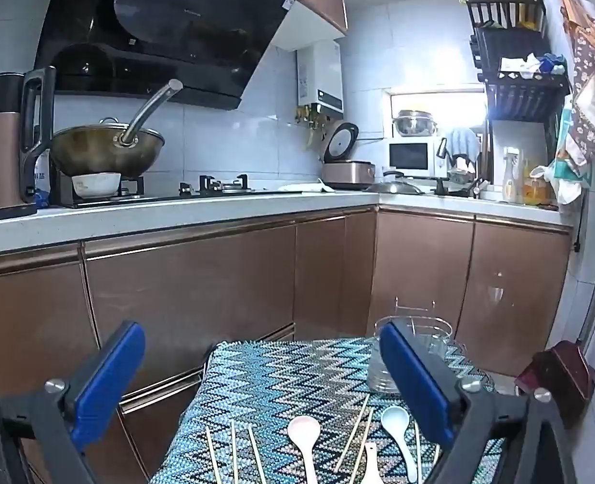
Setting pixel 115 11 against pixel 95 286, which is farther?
pixel 115 11

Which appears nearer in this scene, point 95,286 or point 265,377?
point 95,286

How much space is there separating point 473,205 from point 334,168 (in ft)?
2.872

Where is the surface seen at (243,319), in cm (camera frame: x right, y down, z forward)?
(-13.1, 19.5, 71.3)

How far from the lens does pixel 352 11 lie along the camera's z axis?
65.47 inches

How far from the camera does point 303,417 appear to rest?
404 millimetres

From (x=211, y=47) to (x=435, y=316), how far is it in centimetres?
140.8

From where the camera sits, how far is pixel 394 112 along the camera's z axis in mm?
1741

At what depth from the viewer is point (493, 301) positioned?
1008 mm

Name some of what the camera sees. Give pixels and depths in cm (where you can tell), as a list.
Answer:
- chopsticks (236,472): 30.9 cm
- pinkish spoon (307,448): 35.8 cm
- small white spoon (372,479): 29.3 cm
- white counter (171,214): 51.1 cm
- zigzag cloth (267,390): 50.4 cm
- wire utensil holder (383,376)

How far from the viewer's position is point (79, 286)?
0.383 m

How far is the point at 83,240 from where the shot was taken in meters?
0.385

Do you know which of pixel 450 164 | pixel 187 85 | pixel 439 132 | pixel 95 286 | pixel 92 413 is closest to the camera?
pixel 92 413

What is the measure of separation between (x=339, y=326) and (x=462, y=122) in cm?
138.6

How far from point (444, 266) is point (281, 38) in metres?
1.381

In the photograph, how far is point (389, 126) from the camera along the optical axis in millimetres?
1722

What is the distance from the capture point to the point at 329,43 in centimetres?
157.9

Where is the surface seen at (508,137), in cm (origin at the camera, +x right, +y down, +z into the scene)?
(120.5, -56.6, 127.0)
